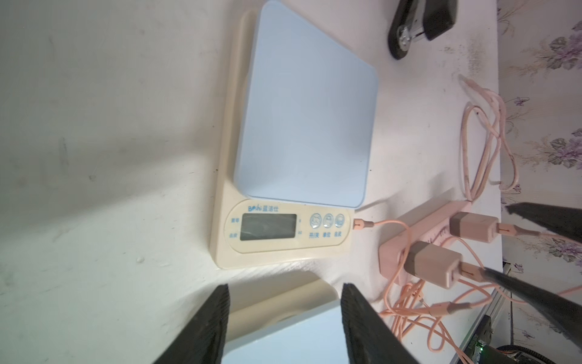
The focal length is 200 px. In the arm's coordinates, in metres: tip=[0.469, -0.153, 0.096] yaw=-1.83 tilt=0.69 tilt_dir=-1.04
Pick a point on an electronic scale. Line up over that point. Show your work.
Electronic scale: pixel (298, 129)
Where the gripper would land: (247, 256)
Offset right in the image ≈ 0.036 m
Offset up in the image ≈ 0.086 m
Image right, in the arm's axes = (cos(yaw), sin(yaw)) = (cos(-1.83), sin(-1.83)) = (-0.256, -0.967)
Image up, in the arm's axes = (-sin(yaw), cos(yaw)) = (0.967, -0.256)
Move = offset right * image right + offset up * image up = 0.036 * (-0.256, -0.967) + 0.086 * (0.967, -0.256) = (0.074, -0.057) m
Goal = tip + move = (0.469, -0.153) + (0.074, -0.057) = (0.543, -0.210) m
Distance to move = sqrt(0.074^2 + (-0.057)^2) = 0.093 m
Already lined up (within 0.02 m)? 0.093 >= 0.02, so no
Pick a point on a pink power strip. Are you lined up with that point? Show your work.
Pink power strip: pixel (431, 230)
Where the gripper would land: (247, 256)
Offset right in the image ≈ 0.260 m
Offset up in the image ≈ -0.015 m, ignoring height (the point only appears above the landing spot because of the viewpoint)
Image right, in the arm's axes = (cos(yaw), sin(yaw)) = (cos(-1.83), sin(-1.83)) = (-0.256, -0.967)
Image up, in the arm's axes = (-sin(yaw), cos(yaw)) = (0.967, -0.256)
Move = offset right * image right + offset up * image up = 0.260 * (-0.256, -0.967) + (-0.015) * (0.967, -0.256) = (-0.081, -0.248) m
Goal = tip + move = (0.469, -0.153) + (-0.081, -0.248) = (0.388, -0.401) m
Distance to move = sqrt((-0.081)^2 + (-0.248)^2) = 0.261 m
Lined up (within 0.02 m)? 0.261 >= 0.02, so no
